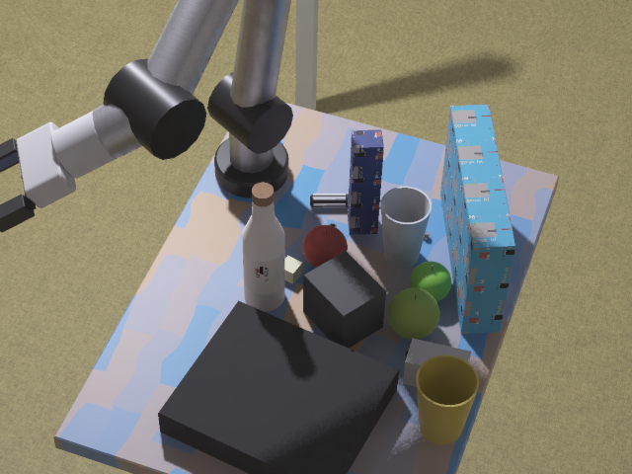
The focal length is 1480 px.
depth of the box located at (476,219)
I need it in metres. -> About 2.03 m
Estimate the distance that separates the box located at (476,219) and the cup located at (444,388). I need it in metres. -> About 0.24 m
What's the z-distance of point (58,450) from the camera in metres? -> About 3.07 m
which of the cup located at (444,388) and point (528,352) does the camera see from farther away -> Point (528,352)
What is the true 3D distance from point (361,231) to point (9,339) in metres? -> About 1.26 m
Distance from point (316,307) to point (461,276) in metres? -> About 0.21 m
